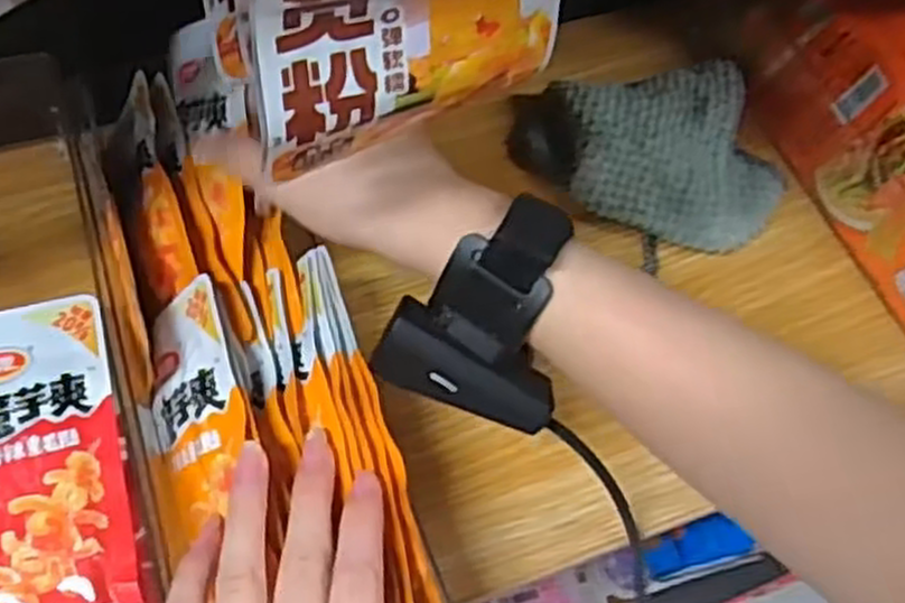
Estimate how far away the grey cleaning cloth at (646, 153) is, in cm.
49.0
